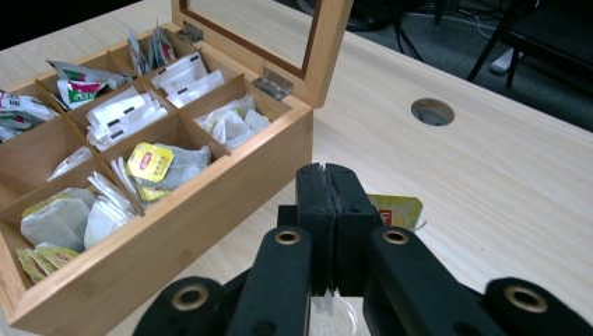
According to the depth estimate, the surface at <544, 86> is 1367 mm from the camera.
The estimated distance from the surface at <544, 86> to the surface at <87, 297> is 1788 mm.
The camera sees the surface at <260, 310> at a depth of 51 mm.
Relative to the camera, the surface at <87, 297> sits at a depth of 182 mm.
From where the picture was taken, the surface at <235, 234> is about 265 mm away.
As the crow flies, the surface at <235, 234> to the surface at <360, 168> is 138 mm.
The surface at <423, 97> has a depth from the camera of 377 mm.
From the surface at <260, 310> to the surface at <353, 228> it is 35 mm.
